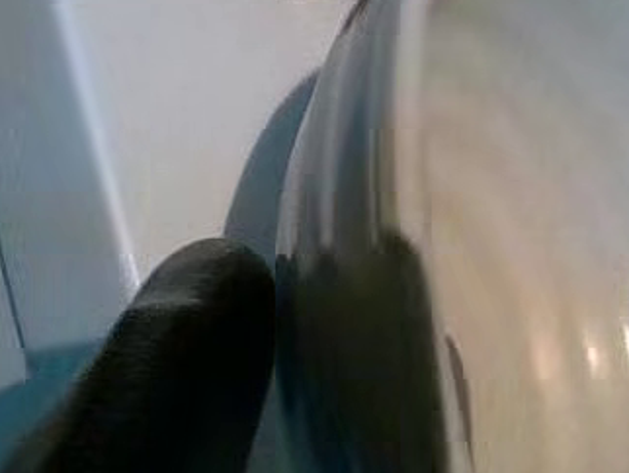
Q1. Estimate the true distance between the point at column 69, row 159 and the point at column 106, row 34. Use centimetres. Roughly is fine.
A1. 2 centimetres

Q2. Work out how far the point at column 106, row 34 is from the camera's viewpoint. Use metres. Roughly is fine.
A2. 0.12 metres

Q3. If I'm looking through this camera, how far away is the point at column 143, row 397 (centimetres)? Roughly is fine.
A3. 7 centimetres

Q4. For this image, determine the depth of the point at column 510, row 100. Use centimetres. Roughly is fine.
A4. 17 centimetres

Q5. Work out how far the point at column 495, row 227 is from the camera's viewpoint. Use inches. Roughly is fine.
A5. 7 inches

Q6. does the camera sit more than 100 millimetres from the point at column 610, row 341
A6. yep

